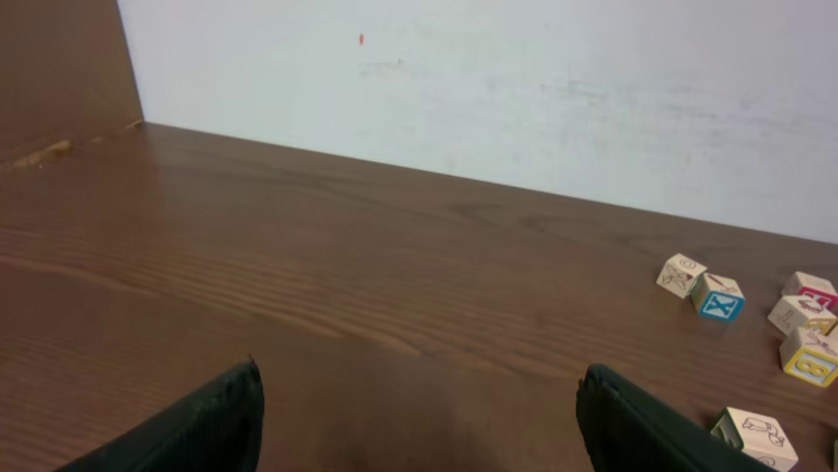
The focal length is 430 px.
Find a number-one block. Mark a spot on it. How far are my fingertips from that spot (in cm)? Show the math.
Where the fingertips would meet: at (417, 387), depth ≈ 9.5 cm
Number-one block: at (716, 294), depth ≈ 39.0 cm
Ahead = object depth − fingertip depth = 39.0 − 9.5 = 29.5 cm
Right of the fingertips ≈ 27.4 cm
Down from the fingertips ≈ 1.9 cm
Total distance = √(ahead² + right² + down²) = √(29.5² + 27.4² + 1.9²) = 40.3 cm
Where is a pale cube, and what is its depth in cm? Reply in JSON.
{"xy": [749, 430], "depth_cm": 26.2}
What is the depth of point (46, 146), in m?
0.54
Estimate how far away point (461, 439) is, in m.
0.27
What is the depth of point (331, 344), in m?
0.33
